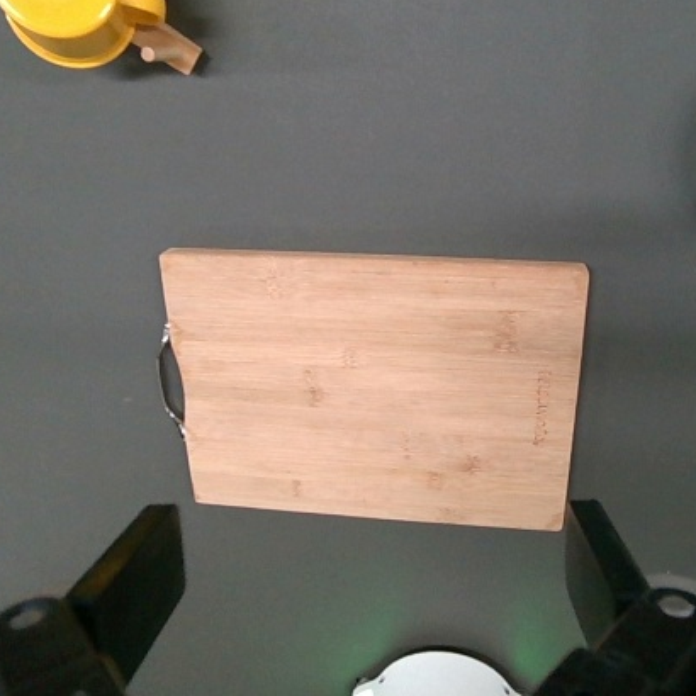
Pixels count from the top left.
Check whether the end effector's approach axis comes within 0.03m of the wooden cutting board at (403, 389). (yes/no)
No.
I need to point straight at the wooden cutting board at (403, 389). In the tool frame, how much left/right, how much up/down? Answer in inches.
0.1in to the left; 1.8in down.
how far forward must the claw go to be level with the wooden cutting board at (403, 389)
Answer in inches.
14.4in.
